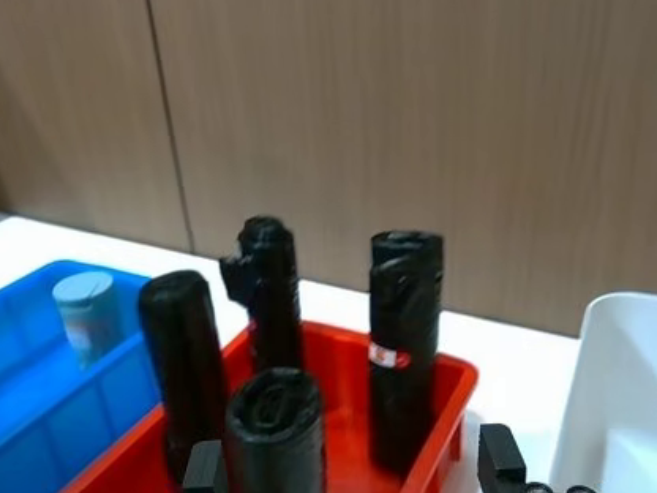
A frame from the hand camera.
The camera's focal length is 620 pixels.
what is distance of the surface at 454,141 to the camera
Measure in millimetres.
Approximately 535 mm
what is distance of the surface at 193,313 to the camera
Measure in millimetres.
Approximately 340 mm
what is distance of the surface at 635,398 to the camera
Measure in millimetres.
Approximately 422 mm
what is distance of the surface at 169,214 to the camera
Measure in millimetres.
Approximately 738 mm
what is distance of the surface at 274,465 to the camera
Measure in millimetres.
Approximately 239 mm
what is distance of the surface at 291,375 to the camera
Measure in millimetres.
Approximately 271 mm
